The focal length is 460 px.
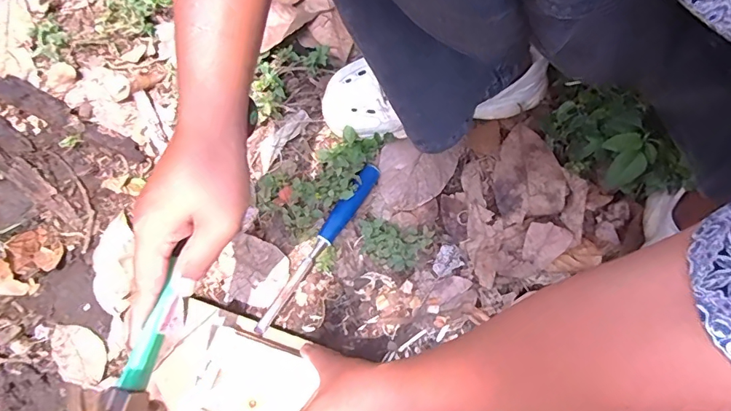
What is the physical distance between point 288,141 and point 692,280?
46.0cm

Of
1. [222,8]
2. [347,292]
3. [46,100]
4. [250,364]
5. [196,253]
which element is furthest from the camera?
[46,100]

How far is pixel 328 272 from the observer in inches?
21.02

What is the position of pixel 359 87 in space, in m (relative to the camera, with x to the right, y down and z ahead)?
(-0.007, -0.140, 0.545)

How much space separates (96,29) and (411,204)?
49.0cm

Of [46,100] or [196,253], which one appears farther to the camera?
[46,100]

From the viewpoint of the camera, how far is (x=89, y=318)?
20.44 inches

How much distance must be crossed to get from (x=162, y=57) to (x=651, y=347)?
0.625m

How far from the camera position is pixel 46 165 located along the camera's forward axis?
1.860ft

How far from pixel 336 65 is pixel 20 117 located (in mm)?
410

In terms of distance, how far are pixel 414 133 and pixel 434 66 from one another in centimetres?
7.8

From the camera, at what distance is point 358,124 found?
0.541 metres

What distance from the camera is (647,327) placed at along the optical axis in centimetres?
21.7

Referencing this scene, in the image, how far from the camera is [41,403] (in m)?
0.491

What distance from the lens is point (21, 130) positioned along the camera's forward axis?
58.2 cm

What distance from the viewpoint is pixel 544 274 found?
0.527m

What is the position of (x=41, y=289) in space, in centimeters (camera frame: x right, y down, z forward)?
(-37.6, 9.8, 53.1)

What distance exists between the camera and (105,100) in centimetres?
58.8

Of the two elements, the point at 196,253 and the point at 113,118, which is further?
the point at 113,118

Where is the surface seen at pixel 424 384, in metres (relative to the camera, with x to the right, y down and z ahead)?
(0.042, 0.126, 0.321)

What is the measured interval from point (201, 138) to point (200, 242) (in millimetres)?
70

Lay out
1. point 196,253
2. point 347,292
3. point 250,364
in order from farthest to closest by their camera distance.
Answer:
point 347,292, point 250,364, point 196,253

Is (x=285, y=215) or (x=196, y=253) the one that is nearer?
(x=196, y=253)
